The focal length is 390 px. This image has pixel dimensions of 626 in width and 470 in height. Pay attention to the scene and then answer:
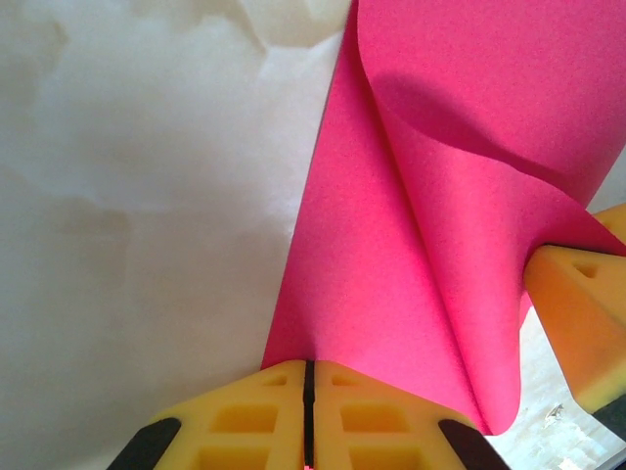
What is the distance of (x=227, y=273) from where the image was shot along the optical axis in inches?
2.87

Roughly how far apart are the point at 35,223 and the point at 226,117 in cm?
3.2

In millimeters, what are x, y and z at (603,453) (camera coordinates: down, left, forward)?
(144, -199, 256)

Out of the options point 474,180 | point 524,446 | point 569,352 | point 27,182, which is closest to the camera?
point 27,182

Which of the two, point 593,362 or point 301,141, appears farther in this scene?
point 593,362

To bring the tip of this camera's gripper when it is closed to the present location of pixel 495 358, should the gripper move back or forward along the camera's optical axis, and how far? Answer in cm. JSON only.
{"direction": "forward", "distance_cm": 1.8}

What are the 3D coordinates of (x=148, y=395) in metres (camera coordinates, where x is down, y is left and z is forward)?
(0.031, 0.032, 0.076)

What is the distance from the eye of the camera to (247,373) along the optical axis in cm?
8.6

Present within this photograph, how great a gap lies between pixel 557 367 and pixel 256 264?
0.503 ft

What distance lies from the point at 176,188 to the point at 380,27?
0.144 ft

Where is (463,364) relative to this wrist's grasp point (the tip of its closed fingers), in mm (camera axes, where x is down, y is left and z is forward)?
(6, -49, 29)

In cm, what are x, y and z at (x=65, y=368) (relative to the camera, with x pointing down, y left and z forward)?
(2.3, 4.2, 6.6)

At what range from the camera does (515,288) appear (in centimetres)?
10.3

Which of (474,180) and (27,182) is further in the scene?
(474,180)

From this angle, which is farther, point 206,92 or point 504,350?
point 504,350

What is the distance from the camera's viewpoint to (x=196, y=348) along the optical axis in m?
0.077

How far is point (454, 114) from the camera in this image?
80mm

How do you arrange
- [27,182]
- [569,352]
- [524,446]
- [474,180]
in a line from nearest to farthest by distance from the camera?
[27,182] < [474,180] < [569,352] < [524,446]

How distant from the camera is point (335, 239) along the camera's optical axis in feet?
0.263

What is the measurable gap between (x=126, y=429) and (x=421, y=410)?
0.058 meters

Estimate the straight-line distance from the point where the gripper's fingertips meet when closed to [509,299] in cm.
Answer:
5.6

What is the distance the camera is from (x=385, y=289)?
0.093 m

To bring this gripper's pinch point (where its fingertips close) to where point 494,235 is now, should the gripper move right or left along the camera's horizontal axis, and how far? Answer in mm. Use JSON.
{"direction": "right", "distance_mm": 41}

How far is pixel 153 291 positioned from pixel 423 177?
54 millimetres

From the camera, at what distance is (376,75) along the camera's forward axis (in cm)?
6.9

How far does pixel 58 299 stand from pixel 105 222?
0.59 inches

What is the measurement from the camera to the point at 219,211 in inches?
2.64
